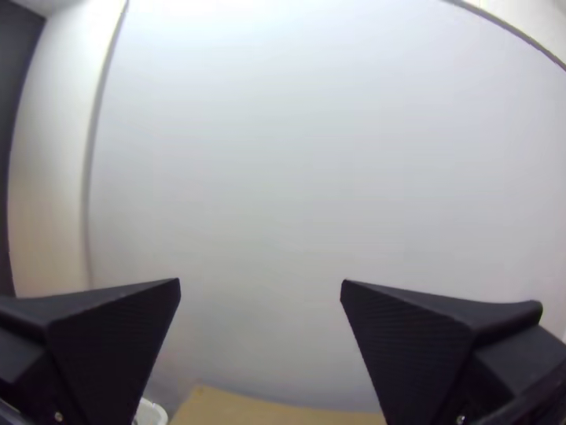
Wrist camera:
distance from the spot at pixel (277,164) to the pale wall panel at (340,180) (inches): 5.8
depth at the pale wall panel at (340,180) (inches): 23.3
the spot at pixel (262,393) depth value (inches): 26.3
